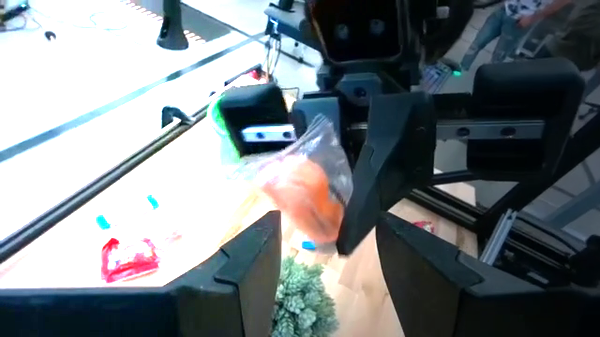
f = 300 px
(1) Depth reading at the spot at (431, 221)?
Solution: Approx. 71.5 cm.
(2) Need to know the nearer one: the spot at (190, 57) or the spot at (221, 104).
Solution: The spot at (221, 104).
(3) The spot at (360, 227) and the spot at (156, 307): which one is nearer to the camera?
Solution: The spot at (156, 307).
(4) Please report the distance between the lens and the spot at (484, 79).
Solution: Approx. 14.0 cm.
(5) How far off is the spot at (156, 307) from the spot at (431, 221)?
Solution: Approx. 75.9 cm.
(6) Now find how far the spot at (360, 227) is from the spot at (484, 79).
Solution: Approx. 9.1 cm.
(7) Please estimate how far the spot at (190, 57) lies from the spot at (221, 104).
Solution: Approx. 268.7 cm.
